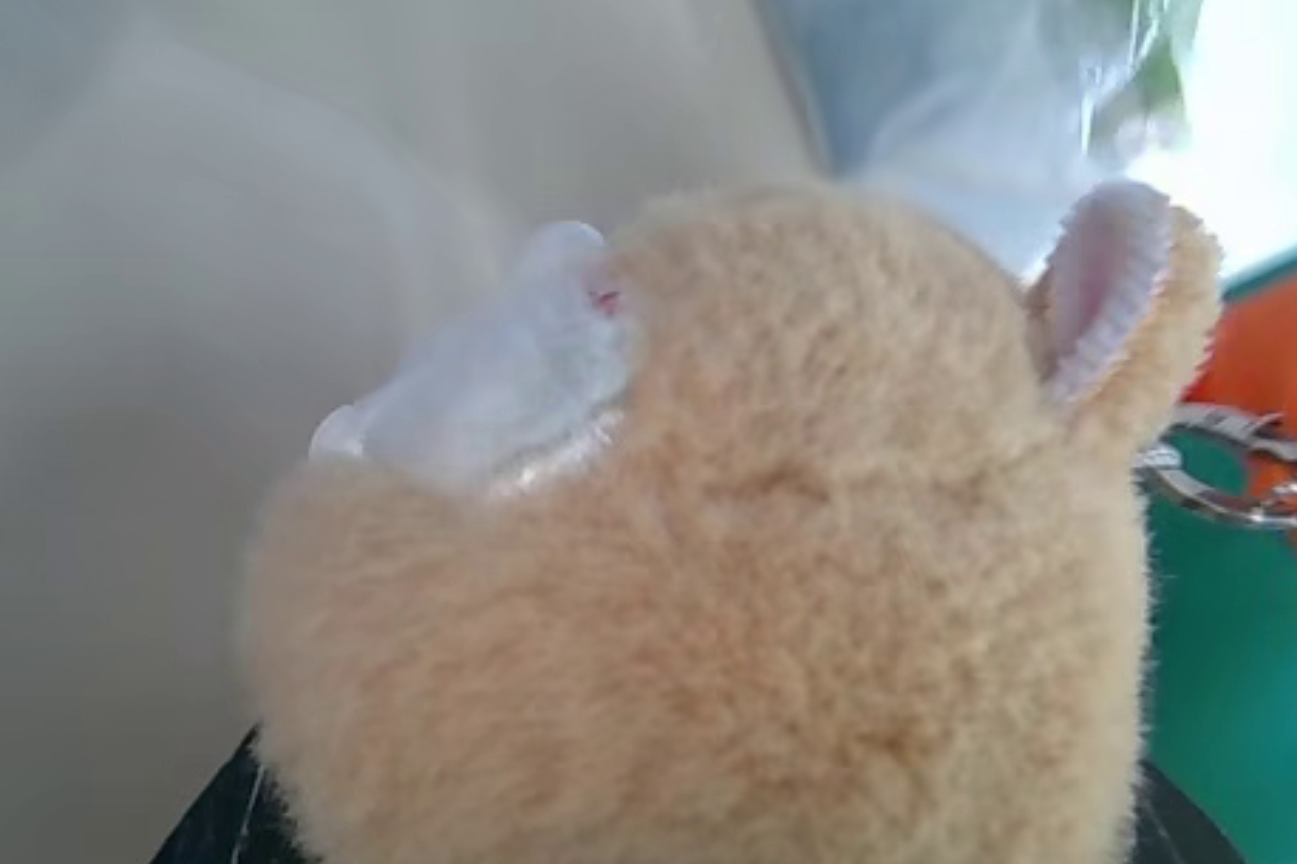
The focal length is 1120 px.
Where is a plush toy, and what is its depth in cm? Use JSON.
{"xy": [766, 797], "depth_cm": 5.7}
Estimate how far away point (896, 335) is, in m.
0.066
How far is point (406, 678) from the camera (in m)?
0.061
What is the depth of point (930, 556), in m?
0.061
